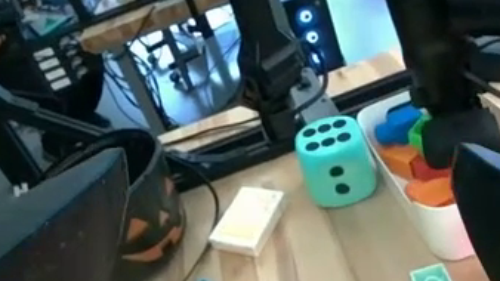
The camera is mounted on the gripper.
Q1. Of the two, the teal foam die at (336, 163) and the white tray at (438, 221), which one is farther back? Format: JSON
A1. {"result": "teal foam die"}

